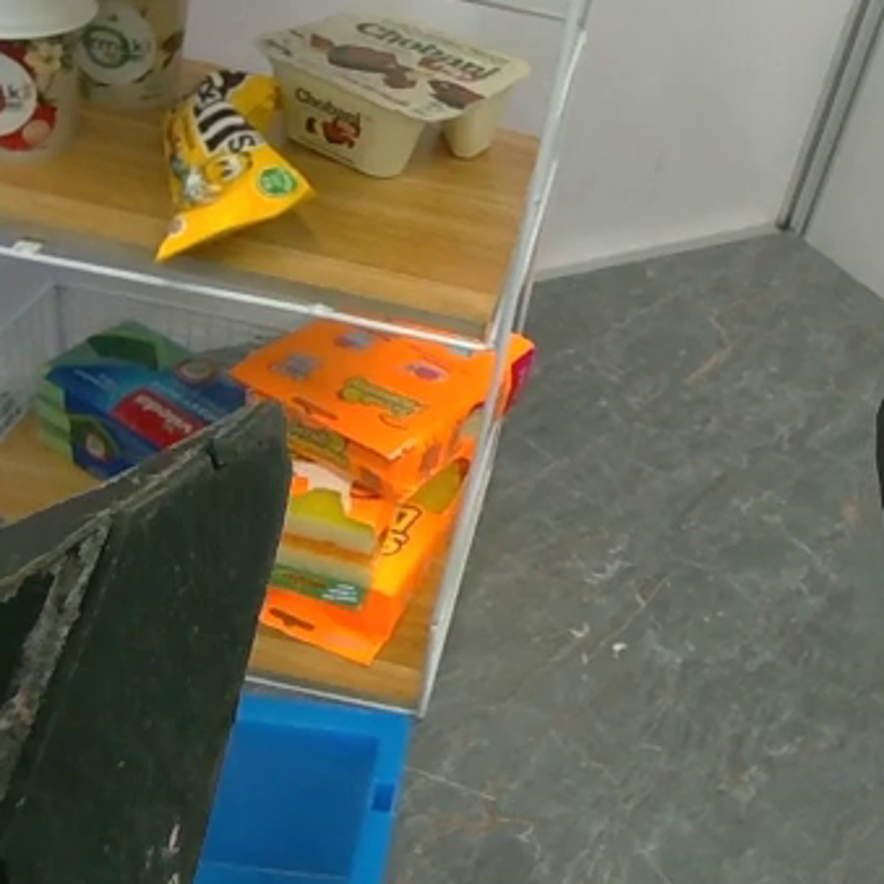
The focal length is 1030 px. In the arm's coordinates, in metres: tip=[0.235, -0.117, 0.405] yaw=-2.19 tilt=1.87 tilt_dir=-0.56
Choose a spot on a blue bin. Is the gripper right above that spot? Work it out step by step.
Blue bin: at (309, 775)
Where the gripper would land: below the image
Offset right in the image ≈ -0.061 m
Offset up in the image ≈ 0.134 m
Image right, in the arm's axes = (cos(yaw), sin(yaw)) = (cos(-2.19), sin(-2.19)) = (-0.580, -0.814)
Image up, in the arm's axes = (-sin(yaw), cos(yaw)) = (0.814, -0.580)
Move = offset right · image right + offset up · image up = -0.061 · (-0.580, -0.814) + 0.134 · (0.814, -0.580) = (0.144, -0.028) m
Target = tip + move = (0.235, -0.117) + (0.144, -0.028) = (0.379, -0.145) m
Length of the move = √(0.144² + (-0.028)²) = 0.147 m
Lined up (within 0.02 m)? 0.147 ≥ 0.02, so no
